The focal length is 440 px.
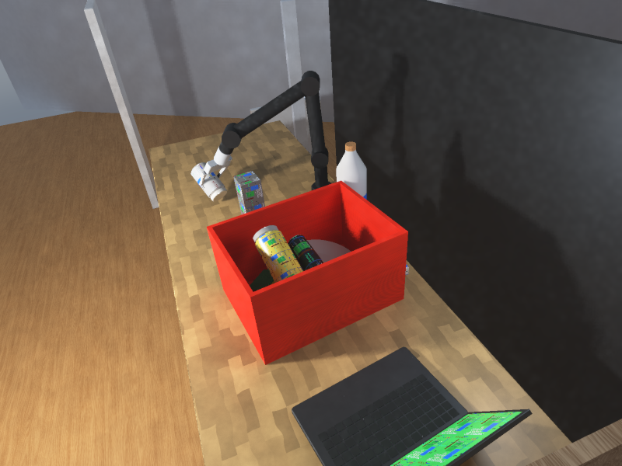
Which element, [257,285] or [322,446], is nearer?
[322,446]

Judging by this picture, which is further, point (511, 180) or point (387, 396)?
point (511, 180)

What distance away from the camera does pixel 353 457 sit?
32.26 inches

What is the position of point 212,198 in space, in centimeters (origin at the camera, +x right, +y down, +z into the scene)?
(-35.4, -12.4, 157.4)

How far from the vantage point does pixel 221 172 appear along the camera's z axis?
5.233 ft

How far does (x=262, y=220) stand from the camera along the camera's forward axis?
1.170m

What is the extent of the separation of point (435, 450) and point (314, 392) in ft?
0.951

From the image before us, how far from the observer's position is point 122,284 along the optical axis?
2.426 metres

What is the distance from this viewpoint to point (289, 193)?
163.9 cm

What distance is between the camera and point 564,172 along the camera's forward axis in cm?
104.3

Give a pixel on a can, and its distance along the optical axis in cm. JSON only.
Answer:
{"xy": [304, 252], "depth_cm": 110.4}

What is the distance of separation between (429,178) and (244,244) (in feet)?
2.591

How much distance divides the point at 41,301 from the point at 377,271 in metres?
2.104

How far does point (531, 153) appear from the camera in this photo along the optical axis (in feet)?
3.681

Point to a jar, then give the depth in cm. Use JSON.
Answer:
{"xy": [209, 182], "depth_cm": 156.6}

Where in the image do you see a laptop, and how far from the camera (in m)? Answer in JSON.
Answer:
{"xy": [397, 419], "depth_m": 0.873}

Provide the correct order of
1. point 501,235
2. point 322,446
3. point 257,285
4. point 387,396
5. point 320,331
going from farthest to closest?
point 501,235
point 257,285
point 320,331
point 387,396
point 322,446

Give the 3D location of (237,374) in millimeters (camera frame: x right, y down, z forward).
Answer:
(-168, 325, 1003)

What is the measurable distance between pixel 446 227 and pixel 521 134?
51.7cm

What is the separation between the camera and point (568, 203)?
105.4 cm
